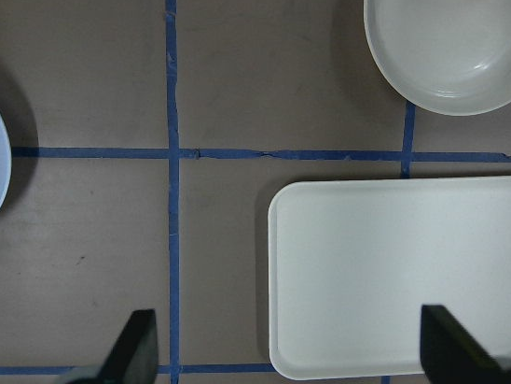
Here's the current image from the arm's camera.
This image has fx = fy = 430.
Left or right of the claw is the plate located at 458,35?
right
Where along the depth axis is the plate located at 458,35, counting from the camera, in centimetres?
about 42.5 centimetres
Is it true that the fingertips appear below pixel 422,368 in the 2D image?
no
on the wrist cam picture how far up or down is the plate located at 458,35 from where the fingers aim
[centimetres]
14.9 centimetres up
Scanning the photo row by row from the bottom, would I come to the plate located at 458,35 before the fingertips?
no
